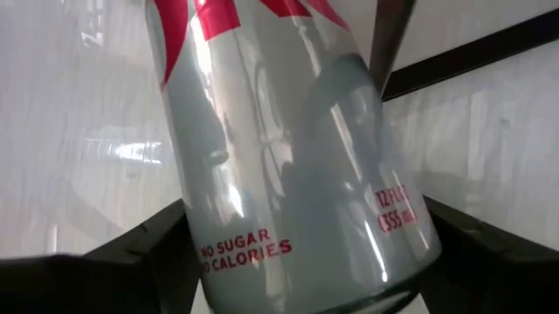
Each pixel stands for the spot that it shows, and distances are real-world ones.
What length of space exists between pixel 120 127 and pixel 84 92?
0.119 feet

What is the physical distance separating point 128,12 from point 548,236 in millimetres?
226

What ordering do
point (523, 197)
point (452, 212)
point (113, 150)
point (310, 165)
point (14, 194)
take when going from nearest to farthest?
point (310, 165)
point (452, 212)
point (523, 197)
point (113, 150)
point (14, 194)

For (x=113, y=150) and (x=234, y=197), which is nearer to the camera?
(x=234, y=197)

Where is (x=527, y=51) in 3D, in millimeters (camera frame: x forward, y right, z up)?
(106, 95, 40)

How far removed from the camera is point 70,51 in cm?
17.4

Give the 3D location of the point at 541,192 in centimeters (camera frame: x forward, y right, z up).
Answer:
(10.6, 9.9, -1.4)

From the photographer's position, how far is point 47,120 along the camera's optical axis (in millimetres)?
180

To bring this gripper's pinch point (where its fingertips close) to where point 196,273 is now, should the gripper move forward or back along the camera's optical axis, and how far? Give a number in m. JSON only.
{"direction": "back", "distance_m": 0.025}

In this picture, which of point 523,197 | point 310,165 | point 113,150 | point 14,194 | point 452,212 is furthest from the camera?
point 14,194

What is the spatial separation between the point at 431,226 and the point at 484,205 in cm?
6.0

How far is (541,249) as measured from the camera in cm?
6.5

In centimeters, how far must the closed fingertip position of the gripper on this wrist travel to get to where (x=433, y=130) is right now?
6.1

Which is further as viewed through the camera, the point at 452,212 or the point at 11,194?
the point at 11,194

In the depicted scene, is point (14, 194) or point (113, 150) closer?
point (113, 150)

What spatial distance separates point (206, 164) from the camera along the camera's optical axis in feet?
0.21

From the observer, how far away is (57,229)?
7.02 inches

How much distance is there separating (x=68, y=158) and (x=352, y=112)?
185 mm

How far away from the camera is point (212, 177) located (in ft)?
0.21

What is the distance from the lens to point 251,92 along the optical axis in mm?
62

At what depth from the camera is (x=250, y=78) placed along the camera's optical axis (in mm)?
62

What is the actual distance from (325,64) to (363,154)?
0.073 feet

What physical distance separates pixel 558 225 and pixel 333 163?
105 mm

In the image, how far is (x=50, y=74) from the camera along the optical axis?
0.18m

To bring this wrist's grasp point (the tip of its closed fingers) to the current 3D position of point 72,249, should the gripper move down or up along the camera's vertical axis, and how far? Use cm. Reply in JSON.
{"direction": "down", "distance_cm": 3.9}

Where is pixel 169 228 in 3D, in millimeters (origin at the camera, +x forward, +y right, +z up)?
(70, -27, -18)

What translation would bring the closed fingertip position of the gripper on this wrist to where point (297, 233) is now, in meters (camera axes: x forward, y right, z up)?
(-0.051, -0.007, 0.003)
